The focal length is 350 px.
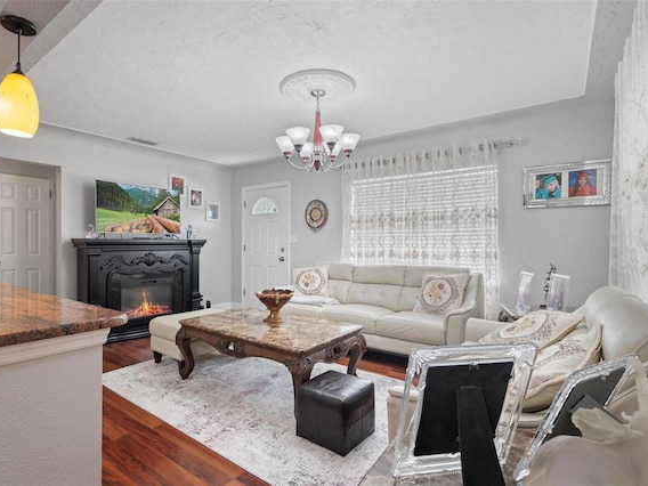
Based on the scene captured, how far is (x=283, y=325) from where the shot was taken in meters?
2.87

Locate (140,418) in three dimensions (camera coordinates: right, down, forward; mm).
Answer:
(-1226, 1171, 2321)

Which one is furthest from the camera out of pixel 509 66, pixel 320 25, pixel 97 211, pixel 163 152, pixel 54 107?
pixel 163 152

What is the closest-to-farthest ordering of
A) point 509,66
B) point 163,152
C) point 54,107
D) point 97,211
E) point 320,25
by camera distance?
point 320,25
point 509,66
point 54,107
point 97,211
point 163,152

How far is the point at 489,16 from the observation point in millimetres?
2081

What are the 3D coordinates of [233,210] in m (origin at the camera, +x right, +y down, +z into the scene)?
(-1.62, -0.58, 6.24)

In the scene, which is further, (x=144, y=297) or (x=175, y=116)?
(x=144, y=297)

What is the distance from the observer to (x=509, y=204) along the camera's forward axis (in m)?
3.80

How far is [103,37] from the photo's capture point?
2231mm

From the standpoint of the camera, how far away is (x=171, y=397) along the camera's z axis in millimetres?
2617

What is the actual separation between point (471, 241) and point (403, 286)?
35.5 inches

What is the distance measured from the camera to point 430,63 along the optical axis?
8.45 ft

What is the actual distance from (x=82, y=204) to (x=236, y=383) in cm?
316

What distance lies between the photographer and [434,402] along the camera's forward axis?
0.66m

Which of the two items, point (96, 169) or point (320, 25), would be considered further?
point (96, 169)

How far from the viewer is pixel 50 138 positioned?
401 centimetres

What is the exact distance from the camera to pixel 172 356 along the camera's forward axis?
3.09 meters

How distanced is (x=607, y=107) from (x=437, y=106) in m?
1.51

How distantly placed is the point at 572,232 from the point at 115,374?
14.5 feet

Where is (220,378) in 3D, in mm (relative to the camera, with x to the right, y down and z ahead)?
(-888, 1159, 2999)

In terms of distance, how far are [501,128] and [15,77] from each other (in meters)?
4.02

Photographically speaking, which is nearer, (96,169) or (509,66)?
(509,66)

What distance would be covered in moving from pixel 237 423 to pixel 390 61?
2.69 metres
